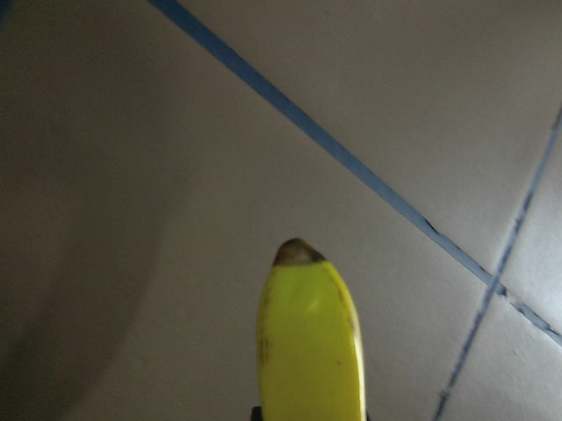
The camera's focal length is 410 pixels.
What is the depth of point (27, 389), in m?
0.207
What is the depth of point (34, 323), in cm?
20.4
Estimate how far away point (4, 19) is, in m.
0.179
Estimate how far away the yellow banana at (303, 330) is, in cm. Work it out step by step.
Physical span ≈ 3.2 cm
Endpoints: (256, 333), (358, 328)
Apparent span = √((358 - 256)² + (333 - 328)²) = 102 px
Distance from the camera = focal length · physical span / apparent span = 410 · 3.2 / 102 = 12.9 cm
